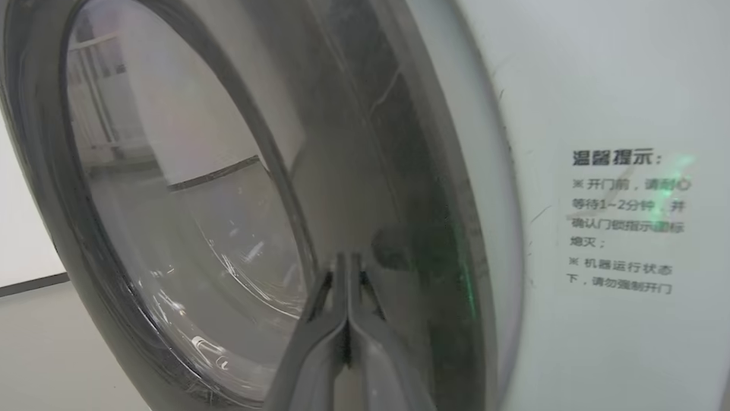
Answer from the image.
How far from the printed label near column 627, row 222 is the spot at pixel column 609, row 406?
Answer:
They're about 6.9 cm apart.
Tell me the distance from the viewpoint to the spot at pixel column 688, row 371.
Answer:
About 11.5 cm.
Can you tell how far the printed label near column 627, row 222 is from the camera?
Answer:
I'd estimate 10.8 cm.
What distance is the spot at pixel column 603, row 246 from the camera at?
Answer:
Depth: 11.3 cm.
Please determine how far apart the spot at pixel column 603, row 246 and the spot at pixel column 687, row 136 are.
Answer:
Around 3.5 cm.
Measure the spot at pixel column 509, row 30 to the spot at pixel column 7, row 250, straight line.
Answer:
I'd say 152.7 cm.
